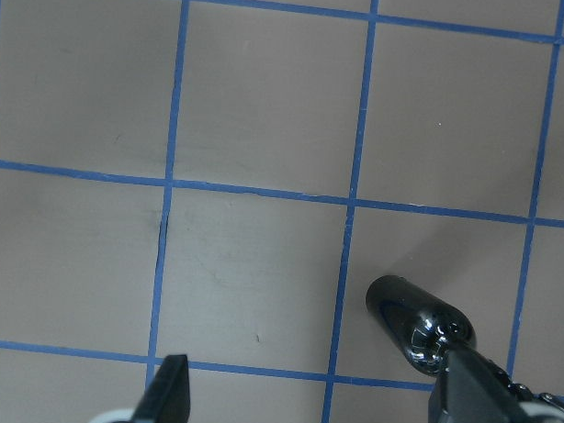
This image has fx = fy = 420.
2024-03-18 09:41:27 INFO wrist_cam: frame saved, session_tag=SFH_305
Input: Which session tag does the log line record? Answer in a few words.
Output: The tag is SFH_305.
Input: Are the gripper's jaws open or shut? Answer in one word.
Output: Open
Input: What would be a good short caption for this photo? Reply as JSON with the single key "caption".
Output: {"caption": "A glossy black rounded object on a tiled surface, seen from a gripper's camera"}
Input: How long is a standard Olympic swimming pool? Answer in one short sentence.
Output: An Olympic swimming pool is 50 metres long.
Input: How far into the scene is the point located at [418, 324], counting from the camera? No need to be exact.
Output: About 42 centimetres
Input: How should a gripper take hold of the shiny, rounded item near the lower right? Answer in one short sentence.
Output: Close the jaws gently and evenly around its sides, since its smooth surface may slip.
